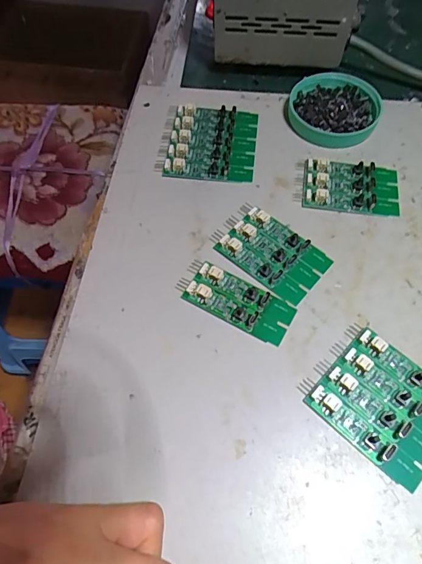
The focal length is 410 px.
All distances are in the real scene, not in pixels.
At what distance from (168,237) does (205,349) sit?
7.8cm

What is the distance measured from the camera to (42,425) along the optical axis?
0.689 feet

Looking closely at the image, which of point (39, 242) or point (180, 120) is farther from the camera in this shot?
point (39, 242)

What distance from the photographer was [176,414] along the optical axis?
21.1cm

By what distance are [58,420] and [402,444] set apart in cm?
17.2

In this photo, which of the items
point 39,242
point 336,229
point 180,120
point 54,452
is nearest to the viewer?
point 54,452

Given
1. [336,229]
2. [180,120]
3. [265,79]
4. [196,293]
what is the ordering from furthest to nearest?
[265,79], [180,120], [336,229], [196,293]

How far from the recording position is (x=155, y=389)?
21.7 centimetres

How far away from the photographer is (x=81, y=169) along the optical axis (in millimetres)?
591

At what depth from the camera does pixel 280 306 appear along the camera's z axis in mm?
235

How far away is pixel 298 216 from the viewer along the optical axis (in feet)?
0.88

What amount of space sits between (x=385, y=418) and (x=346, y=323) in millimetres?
53

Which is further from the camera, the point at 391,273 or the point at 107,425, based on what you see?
the point at 391,273

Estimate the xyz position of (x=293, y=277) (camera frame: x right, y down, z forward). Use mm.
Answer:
(49, -3, 246)

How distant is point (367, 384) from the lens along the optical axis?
21.2cm

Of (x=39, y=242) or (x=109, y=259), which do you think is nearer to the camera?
(x=109, y=259)

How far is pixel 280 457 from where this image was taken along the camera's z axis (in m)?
0.20

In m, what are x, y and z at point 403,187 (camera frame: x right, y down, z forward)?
(0.130, -0.064, 0.278)

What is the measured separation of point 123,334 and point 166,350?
0.03m

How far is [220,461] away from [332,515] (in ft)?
0.18

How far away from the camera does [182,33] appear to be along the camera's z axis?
1.187 feet

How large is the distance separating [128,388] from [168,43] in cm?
29.4

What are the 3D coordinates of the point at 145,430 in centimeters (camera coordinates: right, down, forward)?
(-3.3, 7.5, 20.7)
